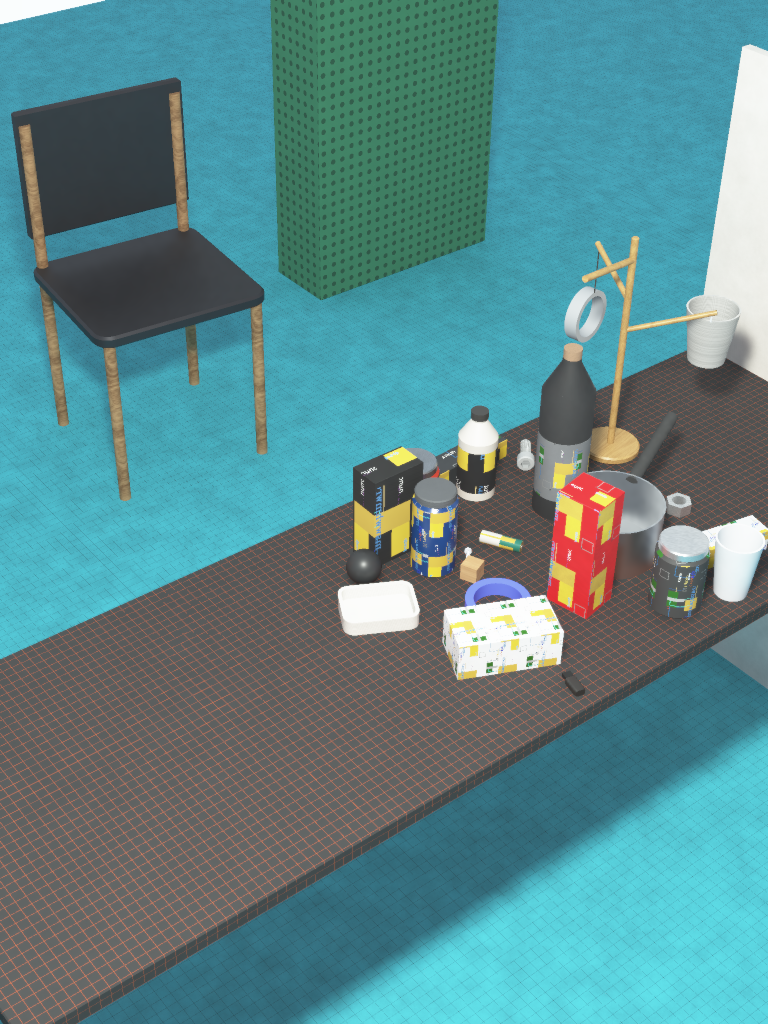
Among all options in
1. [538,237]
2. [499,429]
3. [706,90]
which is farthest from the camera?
[706,90]

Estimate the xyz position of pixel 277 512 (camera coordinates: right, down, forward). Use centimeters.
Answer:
(-25.8, 0.1, 376.5)

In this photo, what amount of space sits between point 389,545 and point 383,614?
13.7cm

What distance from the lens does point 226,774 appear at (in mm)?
2142

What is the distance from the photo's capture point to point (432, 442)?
157.94 inches

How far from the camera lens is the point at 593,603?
7.894 feet

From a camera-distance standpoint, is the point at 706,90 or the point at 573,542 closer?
the point at 573,542

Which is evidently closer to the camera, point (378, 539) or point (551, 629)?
point (551, 629)

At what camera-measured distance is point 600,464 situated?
107.95 inches

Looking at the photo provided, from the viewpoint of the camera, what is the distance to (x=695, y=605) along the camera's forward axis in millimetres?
2403

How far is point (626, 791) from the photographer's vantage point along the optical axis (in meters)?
3.059

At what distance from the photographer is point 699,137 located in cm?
556.4

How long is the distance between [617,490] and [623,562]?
0.597ft

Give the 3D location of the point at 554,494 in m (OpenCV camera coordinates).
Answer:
(0.282, -0.029, 2.577)

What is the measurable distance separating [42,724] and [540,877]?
1092mm

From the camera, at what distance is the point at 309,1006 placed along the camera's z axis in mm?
2656

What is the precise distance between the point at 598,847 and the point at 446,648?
2.631ft
